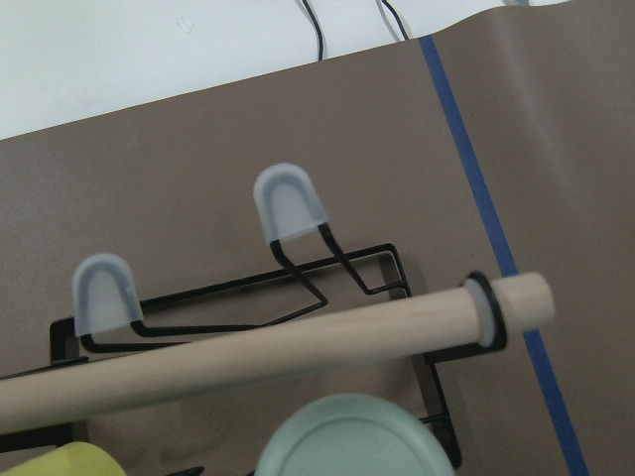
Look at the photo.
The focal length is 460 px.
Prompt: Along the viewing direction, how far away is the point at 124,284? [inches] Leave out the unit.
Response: 5.7

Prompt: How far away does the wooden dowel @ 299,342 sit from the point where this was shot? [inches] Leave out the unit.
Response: 4.4

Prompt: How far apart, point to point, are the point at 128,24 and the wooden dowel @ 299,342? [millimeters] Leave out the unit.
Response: 527

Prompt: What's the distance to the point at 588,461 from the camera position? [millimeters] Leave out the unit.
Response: 256

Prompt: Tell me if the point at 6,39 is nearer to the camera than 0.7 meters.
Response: yes

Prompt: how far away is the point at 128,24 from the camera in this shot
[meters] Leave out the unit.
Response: 0.516

